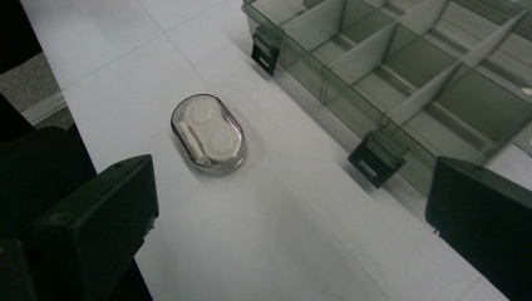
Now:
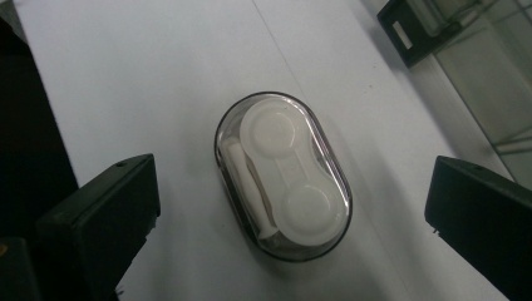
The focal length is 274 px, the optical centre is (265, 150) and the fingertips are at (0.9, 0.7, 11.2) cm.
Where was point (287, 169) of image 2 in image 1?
[210, 127]
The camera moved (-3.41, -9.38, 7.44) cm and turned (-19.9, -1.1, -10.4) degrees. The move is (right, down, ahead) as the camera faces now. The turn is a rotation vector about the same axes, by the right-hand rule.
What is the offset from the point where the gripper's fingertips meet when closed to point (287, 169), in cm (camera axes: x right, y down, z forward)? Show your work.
Same point in image 1: (210, 127)
Lens distortion: small
Without the rotation = (210, 127) rotated by (19.9, 1.1, 10.4) degrees = (225, 14)
Disparity in y = 14 - 169 = -155 px
Pixels from centre = 14 - 150 = -136 px
Depth = (focal length * move down - pixels from centre * move ahead) / disparity = (274 * (-9.38) - (-136) * 7.44) / (-155) = (-2570.12 - (-1011.84)) / (-155) = -1558.28 / (-155) = 10.1 cm
Right of the camera = (x - centre x) * depth / focal length = (287 - 265) * 10.1 / 274 = 0.8 cm
Down from the camera = (y - centre y) * depth / focal length = (169 - 150) * 10.1 / 274 = 0.7 cm
From the fingertips = (right, down, depth) - fingertips = (0.8, 0.7, 10.1) - (0.9, 0.7, 11.2) = (-0.1, 0.0, -1.1) cm
Between the fingers? yes
